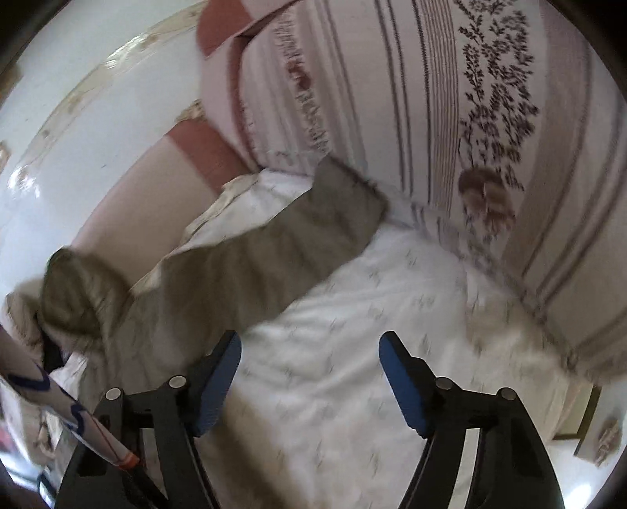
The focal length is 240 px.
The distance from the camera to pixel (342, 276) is 31 cm.
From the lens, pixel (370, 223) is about 30 cm away.
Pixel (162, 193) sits 46 cm from the camera.
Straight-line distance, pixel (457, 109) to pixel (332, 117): 17 cm.
